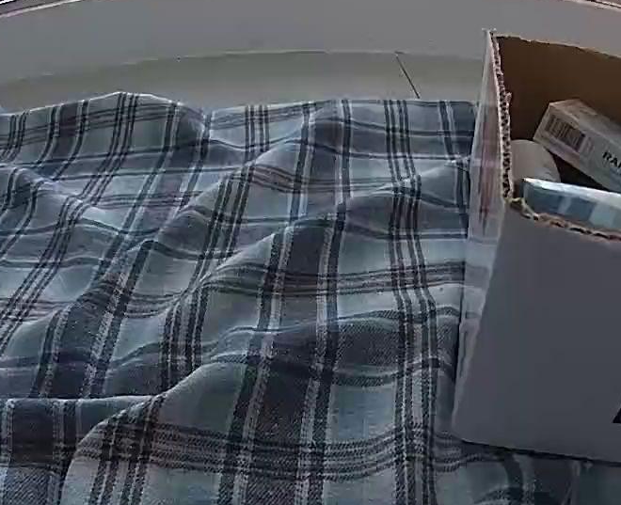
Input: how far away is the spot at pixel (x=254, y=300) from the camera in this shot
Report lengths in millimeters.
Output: 257 millimeters, roughly.
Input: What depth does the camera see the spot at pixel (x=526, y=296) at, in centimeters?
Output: About 14.4 centimeters.
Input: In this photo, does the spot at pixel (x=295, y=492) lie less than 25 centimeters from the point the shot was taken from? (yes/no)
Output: yes
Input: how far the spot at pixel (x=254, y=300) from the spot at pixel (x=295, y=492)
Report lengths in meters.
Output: They're about 0.100 meters apart.
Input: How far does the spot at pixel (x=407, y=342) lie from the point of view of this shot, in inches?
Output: Around 9.0 inches.
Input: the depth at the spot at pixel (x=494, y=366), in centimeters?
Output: Estimated at 16.2 centimeters.
